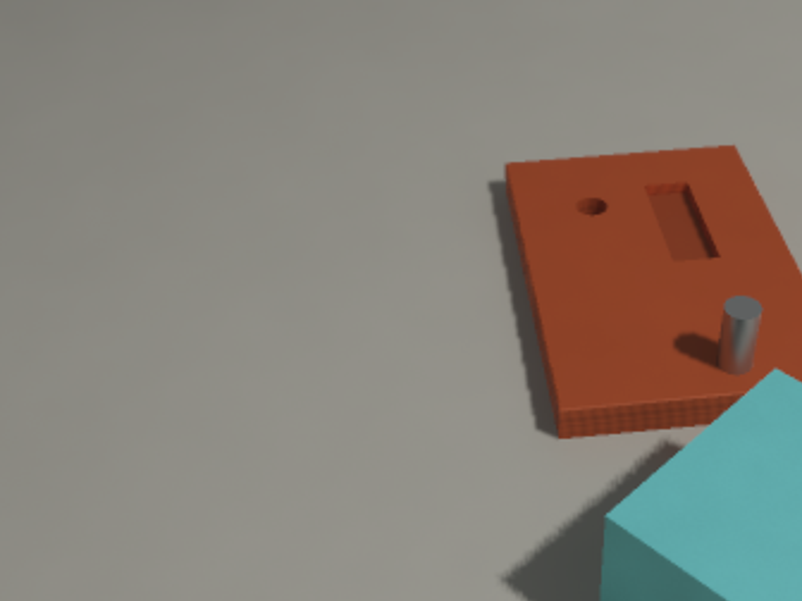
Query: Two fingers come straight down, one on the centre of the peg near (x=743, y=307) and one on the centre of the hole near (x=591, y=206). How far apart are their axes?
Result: About 3.2 inches
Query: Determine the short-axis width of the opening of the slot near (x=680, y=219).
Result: About 0.6 inches
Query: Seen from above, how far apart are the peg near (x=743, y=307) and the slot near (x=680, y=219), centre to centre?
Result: About 2.6 inches
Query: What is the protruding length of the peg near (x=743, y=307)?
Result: About 0.8 inches
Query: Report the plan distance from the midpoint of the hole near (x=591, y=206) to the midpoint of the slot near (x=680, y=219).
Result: About 1.1 inches
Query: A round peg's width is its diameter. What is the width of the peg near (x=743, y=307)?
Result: About 0.4 inches
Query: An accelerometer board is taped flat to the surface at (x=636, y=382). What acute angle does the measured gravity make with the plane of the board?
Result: About 90°
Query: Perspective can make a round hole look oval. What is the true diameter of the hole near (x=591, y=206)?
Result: About 0.4 inches
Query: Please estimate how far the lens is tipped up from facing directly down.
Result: About 51°
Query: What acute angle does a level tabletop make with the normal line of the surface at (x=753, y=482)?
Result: About 90°
